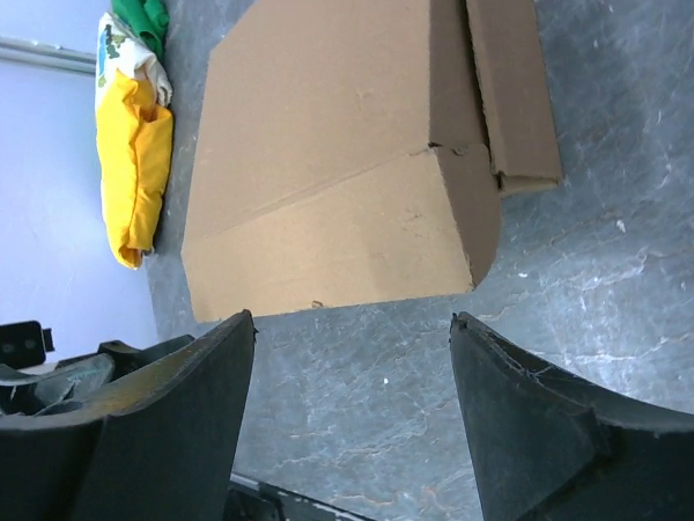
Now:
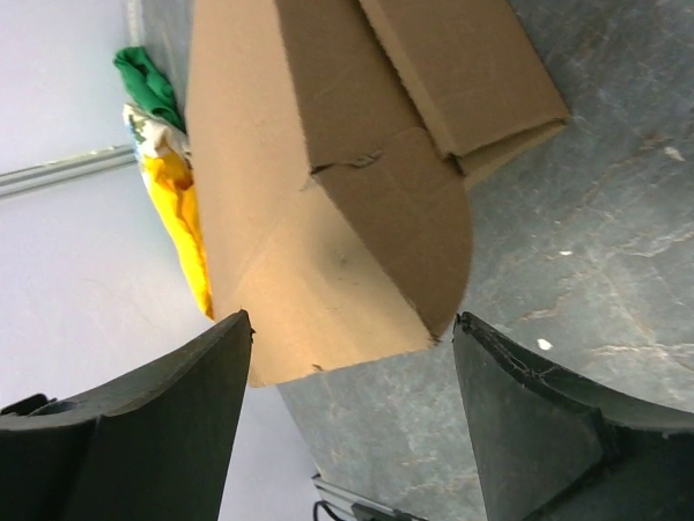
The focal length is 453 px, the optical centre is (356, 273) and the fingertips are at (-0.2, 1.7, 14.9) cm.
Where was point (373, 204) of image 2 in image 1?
[459, 183]
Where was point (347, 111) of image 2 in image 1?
[455, 116]
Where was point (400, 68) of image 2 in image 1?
[486, 101]
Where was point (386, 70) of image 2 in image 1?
[475, 97]
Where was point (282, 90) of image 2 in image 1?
[413, 80]
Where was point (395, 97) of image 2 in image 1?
[476, 119]
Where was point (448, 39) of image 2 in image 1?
[515, 96]
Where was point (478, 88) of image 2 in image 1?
[524, 136]
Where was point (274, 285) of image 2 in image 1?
[312, 224]
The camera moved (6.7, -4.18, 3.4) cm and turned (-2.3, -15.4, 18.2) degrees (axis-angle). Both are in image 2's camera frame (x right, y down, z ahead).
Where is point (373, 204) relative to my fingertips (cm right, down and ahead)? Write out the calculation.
Match in image 1: (459, 183)
Lens distortion: small
Corrected for the turn = (459, 183) rotated by (2.3, 15.4, -18.2) degrees = (557, 103)
Disparity in x = 557 − 373 = 184 px
Pixels from centre = 557 − 356 = 201 px
Depth = (focal length × move right − pixels from centre × move ahead) / disparity = (453 × 6.7 − 201 × 3.4) / 184 = (3035.1 − 683.4) / 184 = 2351.7 / 184 = 12.8 cm
Right of the camera = (x − centre x) × depth / focal length = (373 − 356) × 12.8 / 453 = 0.5 cm
Down from the camera = (y − centre y) × depth / focal length = (204 − 273) × 12.8 / 453 = -1.9 cm
Offset = (right, down, depth) − fingertips = (0.5, -1.9, 12.8) − (-0.2, 1.7, 14.9) = (0.7, -3.6, -2.1) cm
Would the fingertips close on that exact spot? no
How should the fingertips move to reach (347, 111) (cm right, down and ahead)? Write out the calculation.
Match in image 1: (455, 116)
Lens distortion: small
Corrected for the turn = (455, 116) rotated by (2.3, 15.4, -18.2) degrees = (529, 35)
Disparity in x = 529 − 347 = 182 px
Pixels from centre = 529 − 356 = 173 px
Depth = (focal length × move right − pixels from centre × move ahead) / disparity = (453 × 6.7 − 173 × 3.4) / 182 = (3035.1 − 588.2) / 182 = 2446.9 / 182 = 13.4 cm
Right of the camera = (x − centre x) × depth / focal length = (347 − 356) × 13.4 / 453 = -0.3 cm
Down from the camera = (y − centre y) × depth / focal length = (111 − 273) × 13.4 / 453 = -4.8 cm
Offset = (right, down, depth) − fingertips = (-0.3, -4.8, 13.4) − (-0.2, 1.7, 14.9) = (-0.1, -6.5, -1.5) cm
Would the fingertips close on that exact spot? no
